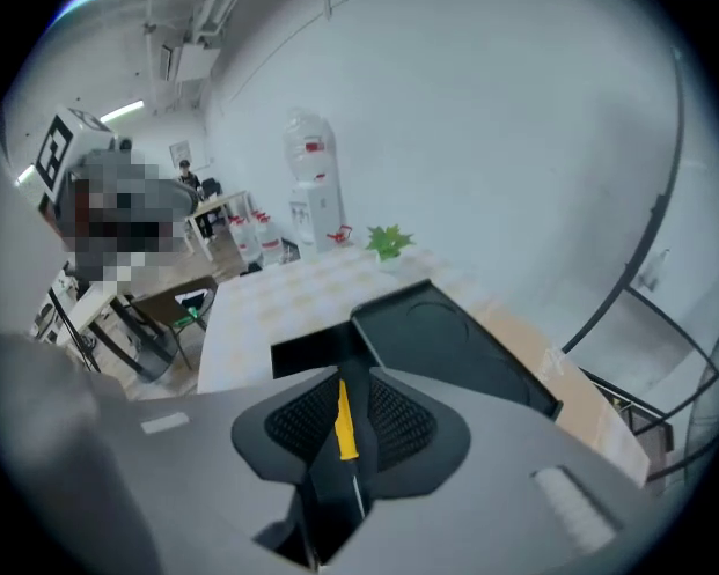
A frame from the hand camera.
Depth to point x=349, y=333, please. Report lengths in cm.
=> 24.2 centimetres.
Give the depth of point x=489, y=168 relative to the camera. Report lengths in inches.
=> 22.3 inches.
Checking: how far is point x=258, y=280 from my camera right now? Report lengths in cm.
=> 40.8 centimetres.
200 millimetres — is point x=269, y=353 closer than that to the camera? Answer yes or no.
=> No.
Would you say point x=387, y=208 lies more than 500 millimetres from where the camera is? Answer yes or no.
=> Yes.
